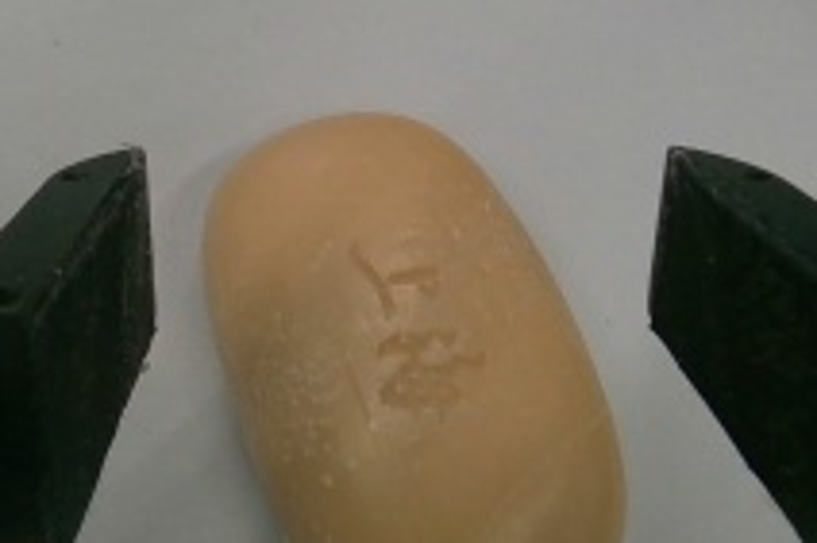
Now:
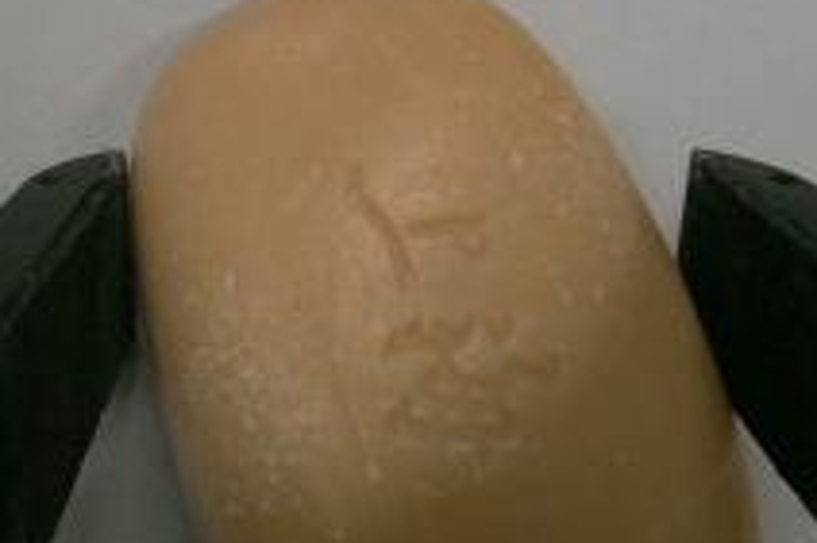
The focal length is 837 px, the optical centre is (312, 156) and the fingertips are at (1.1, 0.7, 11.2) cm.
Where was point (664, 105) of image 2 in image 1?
[563, 197]
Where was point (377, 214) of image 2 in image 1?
[369, 270]
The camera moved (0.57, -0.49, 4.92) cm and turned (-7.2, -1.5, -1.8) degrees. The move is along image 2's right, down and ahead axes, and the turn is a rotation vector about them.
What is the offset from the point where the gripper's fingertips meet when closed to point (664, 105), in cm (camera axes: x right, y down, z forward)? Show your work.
Match in image 1: (563, 197)
Lens distortion: small
Corrected for the turn = (563, 197) rotated by (7.2, 1.5, 1.8) degrees = (588, 100)
Shift in x = 588 − 664 = -76 px
Pixels from centre = 588 − 312 = 276 px
Depth = (focal length × move right − pixels from centre × move ahead) / shift = (837 × 0.57 − 276 × 4.92) / (-76) = (477.09 − 1357.92) / (-76) = -880.83 / (-76) = 11.6 cm
Right of the camera = (x − centre x) × depth / focal length = (664 − 312) × 11.6 / 837 = 4.9 cm
Down from the camera = (y − centre y) × depth / focal length = (105 − 156) × 11.6 / 837 = -0.7 cm
Offset = (right, down, depth) − fingertips = (4.9, -0.7, 11.6) − (1.1, 0.7, 11.2) = (3.8, -1.4, 0.4) cm
Would the fingertips close on that exact spot? maybe
